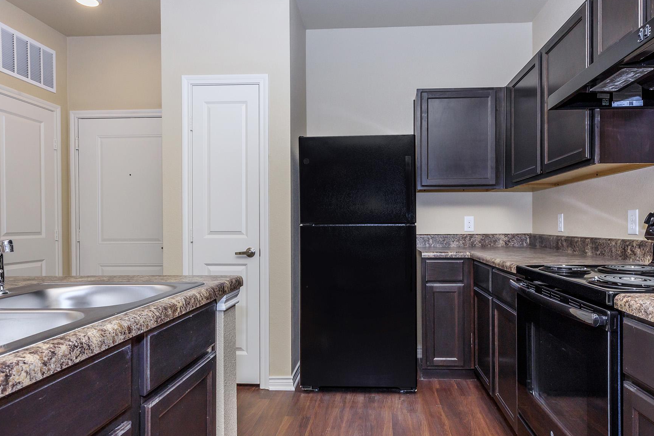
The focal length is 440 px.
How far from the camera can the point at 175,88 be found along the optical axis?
10.3ft

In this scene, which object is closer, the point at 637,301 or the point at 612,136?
the point at 637,301

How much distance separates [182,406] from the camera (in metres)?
1.18

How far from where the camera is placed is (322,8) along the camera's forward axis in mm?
3402

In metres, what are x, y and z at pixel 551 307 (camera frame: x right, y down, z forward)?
(0.78, 0.31, 1.48)

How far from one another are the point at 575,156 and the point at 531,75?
835 millimetres

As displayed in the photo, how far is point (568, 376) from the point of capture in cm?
140

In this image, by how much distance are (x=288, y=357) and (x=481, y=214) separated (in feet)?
6.33

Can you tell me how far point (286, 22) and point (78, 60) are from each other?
2.14m

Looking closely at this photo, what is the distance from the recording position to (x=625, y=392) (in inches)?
43.2

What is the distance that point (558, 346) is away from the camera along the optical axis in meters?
1.48

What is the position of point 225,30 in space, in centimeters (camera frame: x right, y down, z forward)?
(-69, -128, 310)

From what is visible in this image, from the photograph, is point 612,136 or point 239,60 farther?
point 239,60

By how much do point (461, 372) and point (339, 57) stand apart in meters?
2.70

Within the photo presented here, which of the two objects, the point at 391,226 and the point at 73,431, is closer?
the point at 73,431

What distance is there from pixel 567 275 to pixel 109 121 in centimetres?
380

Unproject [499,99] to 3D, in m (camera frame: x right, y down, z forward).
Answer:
(1.26, -0.86, 3.16)

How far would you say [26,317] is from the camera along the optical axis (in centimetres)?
107

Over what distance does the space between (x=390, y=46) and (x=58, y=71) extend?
2.83 m

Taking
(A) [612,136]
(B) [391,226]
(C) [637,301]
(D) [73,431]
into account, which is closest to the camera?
(D) [73,431]

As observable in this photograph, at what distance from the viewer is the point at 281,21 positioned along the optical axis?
9.98ft

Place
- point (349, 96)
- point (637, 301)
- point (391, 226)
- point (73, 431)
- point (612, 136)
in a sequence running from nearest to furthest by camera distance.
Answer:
1. point (73, 431)
2. point (637, 301)
3. point (612, 136)
4. point (391, 226)
5. point (349, 96)

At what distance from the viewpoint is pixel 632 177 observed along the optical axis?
221 cm
